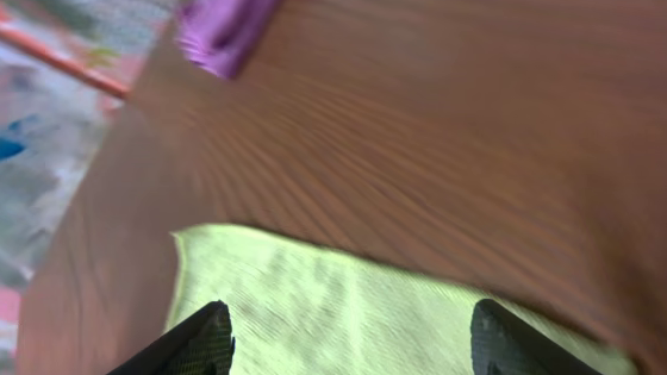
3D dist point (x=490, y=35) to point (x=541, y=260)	12.2 centimetres
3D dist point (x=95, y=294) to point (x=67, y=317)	9.5 centimetres
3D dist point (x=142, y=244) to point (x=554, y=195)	41.8 centimetres
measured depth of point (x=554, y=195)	15.2 centimetres
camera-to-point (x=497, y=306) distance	8.6 centimetres
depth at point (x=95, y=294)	48.7 centimetres
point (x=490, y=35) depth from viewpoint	20.2 centimetres
